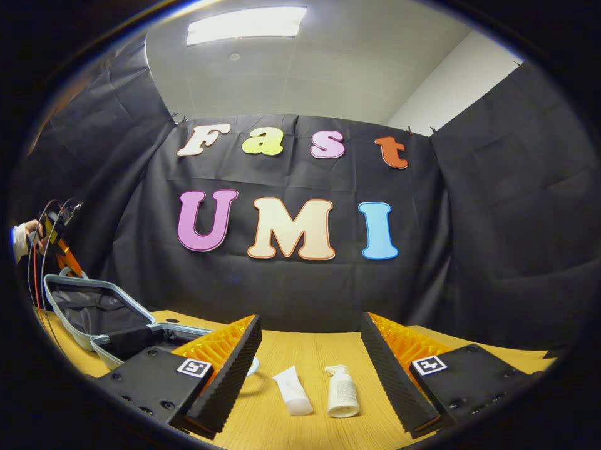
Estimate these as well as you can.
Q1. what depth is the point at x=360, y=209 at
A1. 35.2 inches

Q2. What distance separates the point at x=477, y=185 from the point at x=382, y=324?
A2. 42.7 inches

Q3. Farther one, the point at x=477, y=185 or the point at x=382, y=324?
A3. the point at x=477, y=185

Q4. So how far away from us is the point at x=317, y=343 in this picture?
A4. 21.5 inches

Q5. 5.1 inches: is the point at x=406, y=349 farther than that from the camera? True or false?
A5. false

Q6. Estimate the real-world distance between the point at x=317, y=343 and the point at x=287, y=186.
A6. 30.1 inches

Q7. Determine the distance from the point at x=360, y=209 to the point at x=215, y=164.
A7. 30.9 inches

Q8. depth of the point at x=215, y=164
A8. 37.2 inches

